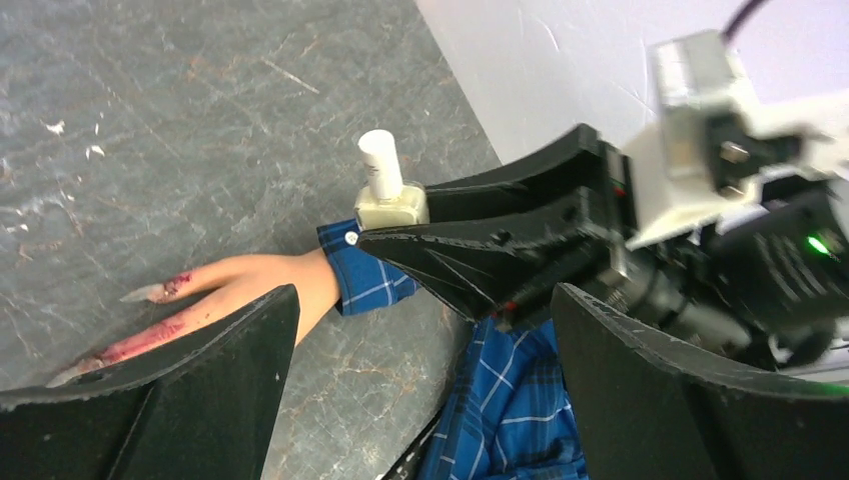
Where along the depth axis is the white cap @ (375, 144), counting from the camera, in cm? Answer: Approx. 18.9 cm.
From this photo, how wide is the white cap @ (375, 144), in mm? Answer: Approx. 15 mm.
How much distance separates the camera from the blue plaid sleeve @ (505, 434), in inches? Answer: Approx. 18.1 in.
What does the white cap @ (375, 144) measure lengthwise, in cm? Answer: Approx. 3.3 cm.
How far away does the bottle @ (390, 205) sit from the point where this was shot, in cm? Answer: Approx. 21.2 cm.
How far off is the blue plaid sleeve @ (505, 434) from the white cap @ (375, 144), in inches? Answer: Approx. 15.0 in.
